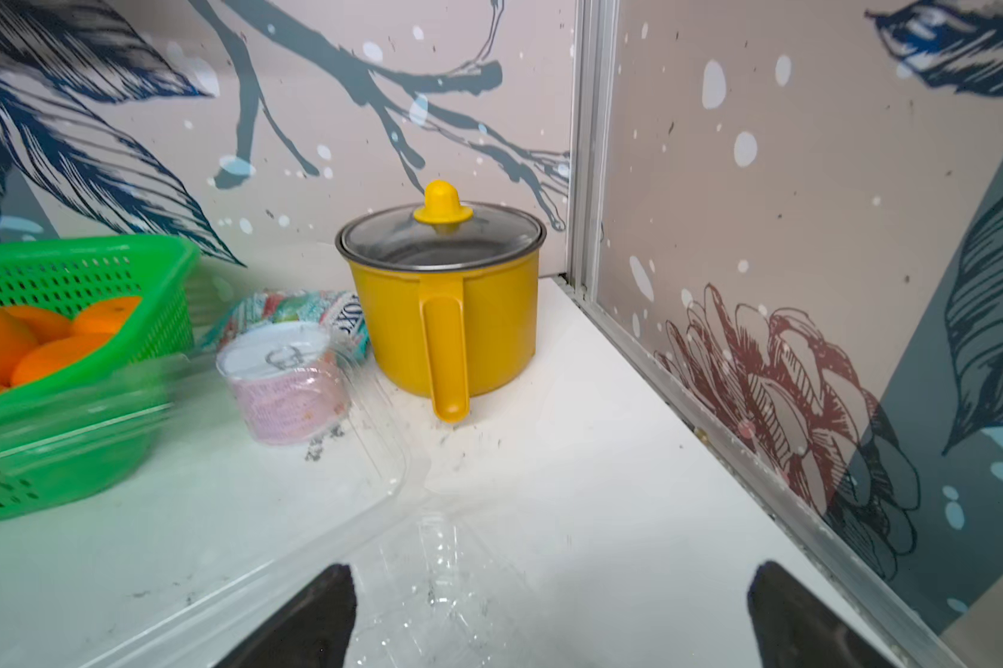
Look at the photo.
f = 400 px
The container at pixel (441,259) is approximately 15.1 cm in width.
